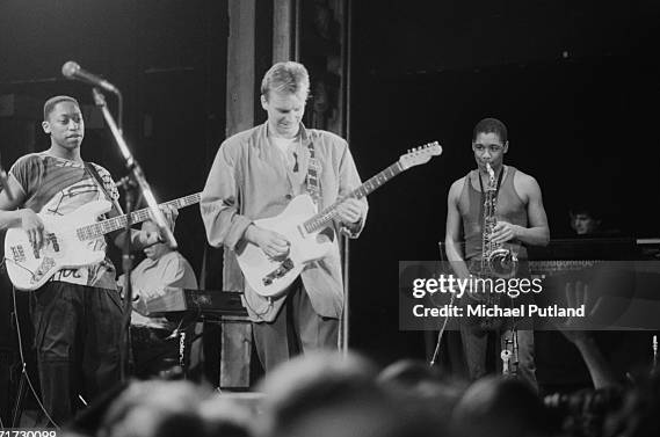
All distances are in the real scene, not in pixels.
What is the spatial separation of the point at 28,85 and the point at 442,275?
2.87m

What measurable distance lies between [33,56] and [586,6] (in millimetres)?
3658

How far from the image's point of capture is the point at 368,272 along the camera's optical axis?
268 inches

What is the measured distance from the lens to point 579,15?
688 centimetres

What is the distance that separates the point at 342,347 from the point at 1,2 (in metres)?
3.09

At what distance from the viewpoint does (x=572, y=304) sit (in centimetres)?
615

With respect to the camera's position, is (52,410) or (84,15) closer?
(52,410)

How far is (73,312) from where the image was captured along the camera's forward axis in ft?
18.4

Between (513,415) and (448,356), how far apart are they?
4.81 metres

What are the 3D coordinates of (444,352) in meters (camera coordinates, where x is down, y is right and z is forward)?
(0.83, 0.71, 6.33)

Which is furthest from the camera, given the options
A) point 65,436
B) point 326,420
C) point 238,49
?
point 238,49

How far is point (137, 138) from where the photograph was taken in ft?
22.4

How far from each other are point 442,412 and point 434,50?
5.82 metres

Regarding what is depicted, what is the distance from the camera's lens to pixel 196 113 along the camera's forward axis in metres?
6.86

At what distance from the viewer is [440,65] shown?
7174mm

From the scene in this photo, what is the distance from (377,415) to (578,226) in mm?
6031

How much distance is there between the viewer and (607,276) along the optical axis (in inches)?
245

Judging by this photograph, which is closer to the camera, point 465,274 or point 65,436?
point 65,436

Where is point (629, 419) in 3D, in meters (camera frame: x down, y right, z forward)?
(0.31, 0.47, 1.59)

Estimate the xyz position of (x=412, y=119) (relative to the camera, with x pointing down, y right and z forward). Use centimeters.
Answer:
(-68, 57, 708)

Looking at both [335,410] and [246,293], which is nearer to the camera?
[335,410]

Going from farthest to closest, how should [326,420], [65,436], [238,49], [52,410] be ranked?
[238,49] > [52,410] > [65,436] > [326,420]

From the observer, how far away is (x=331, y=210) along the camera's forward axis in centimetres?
597
